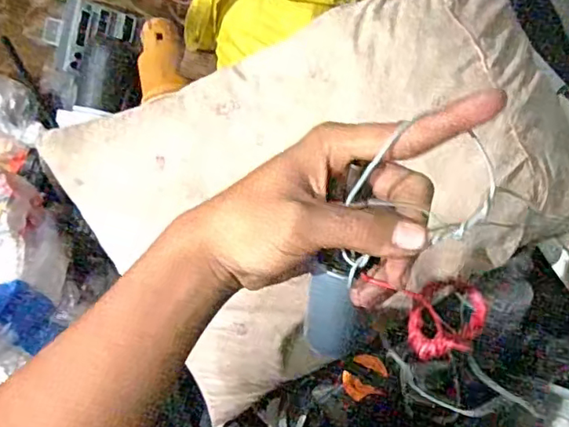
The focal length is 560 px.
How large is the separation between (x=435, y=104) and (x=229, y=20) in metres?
0.29

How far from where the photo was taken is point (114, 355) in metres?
0.29

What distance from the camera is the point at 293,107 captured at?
1.921ft

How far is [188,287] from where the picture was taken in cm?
30.0

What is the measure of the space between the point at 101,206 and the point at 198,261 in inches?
14.82

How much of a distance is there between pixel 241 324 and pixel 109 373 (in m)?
0.33

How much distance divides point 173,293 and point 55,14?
2.264 ft

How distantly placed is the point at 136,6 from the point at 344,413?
0.65m

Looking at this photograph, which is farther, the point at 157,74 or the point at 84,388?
the point at 157,74

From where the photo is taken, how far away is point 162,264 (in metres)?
0.30

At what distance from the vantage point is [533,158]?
1.955ft

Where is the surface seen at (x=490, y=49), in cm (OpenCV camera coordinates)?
(22.9, -18.1, 61.9)

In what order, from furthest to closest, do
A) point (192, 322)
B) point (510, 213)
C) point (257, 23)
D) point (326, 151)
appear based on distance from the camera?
point (257, 23), point (510, 213), point (192, 322), point (326, 151)

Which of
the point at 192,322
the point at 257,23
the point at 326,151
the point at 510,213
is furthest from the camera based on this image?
the point at 257,23

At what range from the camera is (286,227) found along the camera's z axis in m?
0.27

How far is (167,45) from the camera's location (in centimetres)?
78.3

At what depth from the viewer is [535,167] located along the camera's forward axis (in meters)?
0.59

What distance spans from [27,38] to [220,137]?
0.43 m

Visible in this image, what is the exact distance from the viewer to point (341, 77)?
1.918ft

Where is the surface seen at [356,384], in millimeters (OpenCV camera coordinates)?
(92, 218, 718)

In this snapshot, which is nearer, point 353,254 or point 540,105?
point 353,254

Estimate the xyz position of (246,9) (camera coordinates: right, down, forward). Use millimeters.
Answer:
(-47, -249, 691)
